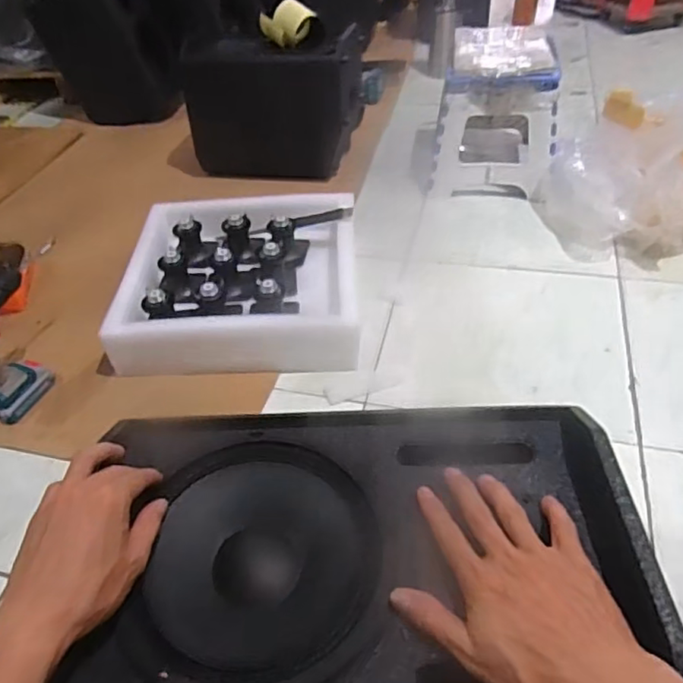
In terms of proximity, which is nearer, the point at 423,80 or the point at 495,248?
the point at 495,248

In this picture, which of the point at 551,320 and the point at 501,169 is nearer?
the point at 551,320

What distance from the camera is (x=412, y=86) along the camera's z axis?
1804 mm

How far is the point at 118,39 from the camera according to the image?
163.6 cm

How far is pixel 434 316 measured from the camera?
1080 mm

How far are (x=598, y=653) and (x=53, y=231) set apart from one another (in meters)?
1.428

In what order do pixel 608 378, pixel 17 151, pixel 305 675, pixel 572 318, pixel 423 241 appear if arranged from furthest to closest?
1. pixel 17 151
2. pixel 423 241
3. pixel 572 318
4. pixel 608 378
5. pixel 305 675

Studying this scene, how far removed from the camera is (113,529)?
365 mm

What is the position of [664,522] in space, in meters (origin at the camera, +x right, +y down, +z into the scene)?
(0.410, 0.232, 0.794)

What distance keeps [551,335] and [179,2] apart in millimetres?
1462

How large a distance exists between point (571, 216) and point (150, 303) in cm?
83.0

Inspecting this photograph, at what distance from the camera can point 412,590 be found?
0.384 metres

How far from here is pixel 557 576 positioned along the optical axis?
36.9cm

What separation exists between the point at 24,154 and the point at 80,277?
62.7 cm

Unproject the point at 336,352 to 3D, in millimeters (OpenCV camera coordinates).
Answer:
(-11, 19, 984)

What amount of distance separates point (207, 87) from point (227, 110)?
0.066 meters

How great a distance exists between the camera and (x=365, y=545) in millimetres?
422

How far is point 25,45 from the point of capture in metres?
1.805

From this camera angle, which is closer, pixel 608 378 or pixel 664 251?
pixel 608 378

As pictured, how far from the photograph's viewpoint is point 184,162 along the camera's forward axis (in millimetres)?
1546

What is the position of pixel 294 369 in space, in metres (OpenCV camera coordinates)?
(-0.081, 0.048, 0.997)

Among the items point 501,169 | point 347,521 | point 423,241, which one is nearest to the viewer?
point 347,521

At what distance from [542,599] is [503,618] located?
26mm
